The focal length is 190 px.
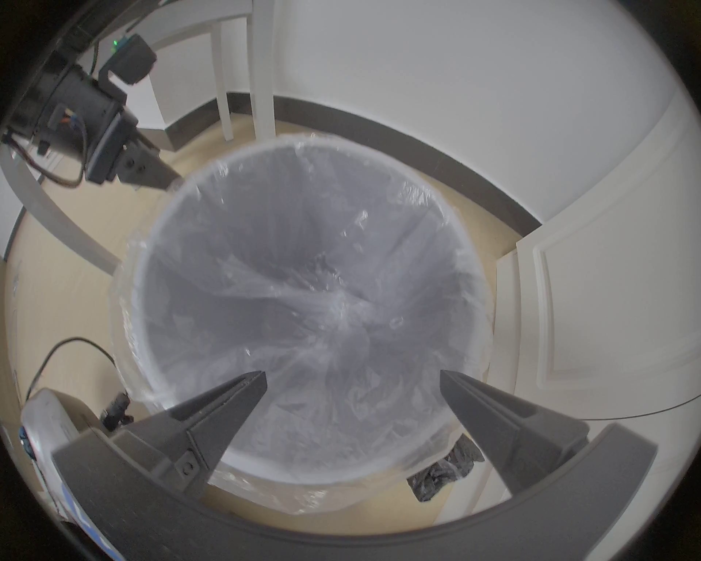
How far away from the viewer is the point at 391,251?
7.68 inches

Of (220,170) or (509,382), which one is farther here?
(509,382)

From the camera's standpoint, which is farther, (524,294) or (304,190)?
(524,294)

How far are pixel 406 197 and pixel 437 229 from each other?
0.041m

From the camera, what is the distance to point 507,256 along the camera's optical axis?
0.424 m

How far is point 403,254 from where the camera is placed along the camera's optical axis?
18.5cm

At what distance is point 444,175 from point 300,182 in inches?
21.43

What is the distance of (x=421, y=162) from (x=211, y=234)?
23.72 inches

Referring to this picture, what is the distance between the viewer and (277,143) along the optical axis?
0.137 metres

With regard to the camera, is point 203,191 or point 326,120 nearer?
point 203,191

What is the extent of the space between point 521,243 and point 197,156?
940mm

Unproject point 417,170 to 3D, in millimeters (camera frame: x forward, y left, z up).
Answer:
(538, -217, 358)

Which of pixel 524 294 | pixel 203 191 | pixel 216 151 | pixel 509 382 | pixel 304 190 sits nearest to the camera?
pixel 203 191

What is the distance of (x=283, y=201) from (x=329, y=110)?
516 mm

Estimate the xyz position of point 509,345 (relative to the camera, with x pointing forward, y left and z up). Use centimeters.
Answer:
(31.7, -34.1, -13.6)

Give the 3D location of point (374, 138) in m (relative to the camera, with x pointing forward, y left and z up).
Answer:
(0.495, -0.074, 0.442)

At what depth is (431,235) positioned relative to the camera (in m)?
0.150

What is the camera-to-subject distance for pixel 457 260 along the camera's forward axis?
128mm

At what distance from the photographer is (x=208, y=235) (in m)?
0.140

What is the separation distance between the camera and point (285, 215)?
7.59 inches

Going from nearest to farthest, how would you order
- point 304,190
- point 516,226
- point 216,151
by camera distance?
point 304,190, point 216,151, point 516,226

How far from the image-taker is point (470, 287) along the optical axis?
0.118 m

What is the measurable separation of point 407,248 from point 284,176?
137 mm
